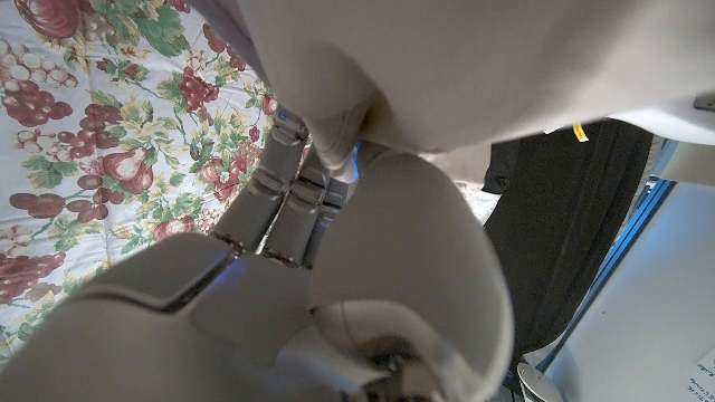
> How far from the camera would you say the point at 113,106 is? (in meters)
0.435
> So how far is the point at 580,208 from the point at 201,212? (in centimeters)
202.2
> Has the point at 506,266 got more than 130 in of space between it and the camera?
nope
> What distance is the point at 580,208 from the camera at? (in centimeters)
154.4
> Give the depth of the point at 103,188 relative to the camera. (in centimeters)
46.5
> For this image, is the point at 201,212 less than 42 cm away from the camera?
nope
